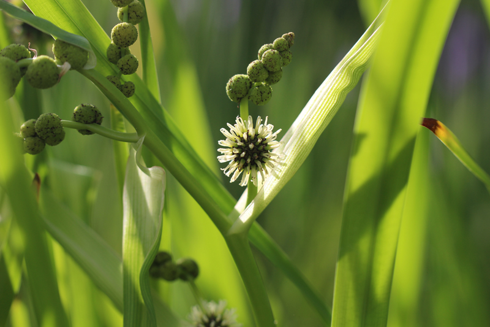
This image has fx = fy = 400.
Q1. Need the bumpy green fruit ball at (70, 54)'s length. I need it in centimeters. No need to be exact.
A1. Maybe 1 cm.

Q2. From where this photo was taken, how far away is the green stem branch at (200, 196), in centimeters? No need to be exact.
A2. Approximately 13 cm.

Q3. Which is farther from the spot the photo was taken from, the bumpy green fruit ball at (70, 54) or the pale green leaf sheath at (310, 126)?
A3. The pale green leaf sheath, it's more distant.

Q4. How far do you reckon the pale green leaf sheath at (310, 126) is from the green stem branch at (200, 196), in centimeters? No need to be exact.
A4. My estimate is 4 cm.

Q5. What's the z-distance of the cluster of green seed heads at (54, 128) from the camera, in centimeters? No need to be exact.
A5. The depth is 11 cm.

